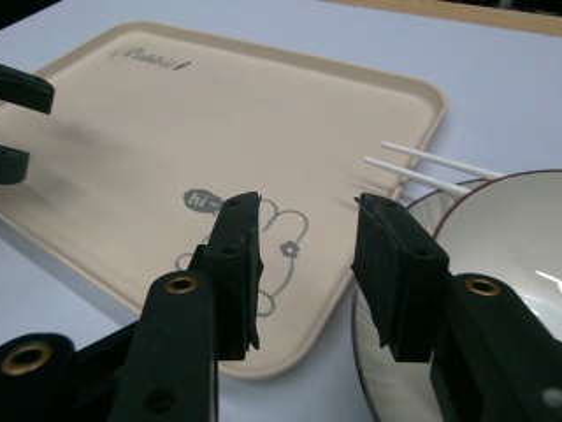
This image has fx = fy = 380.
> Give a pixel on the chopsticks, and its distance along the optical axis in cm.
(441, 159), 25.5 cm
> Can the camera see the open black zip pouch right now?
No.
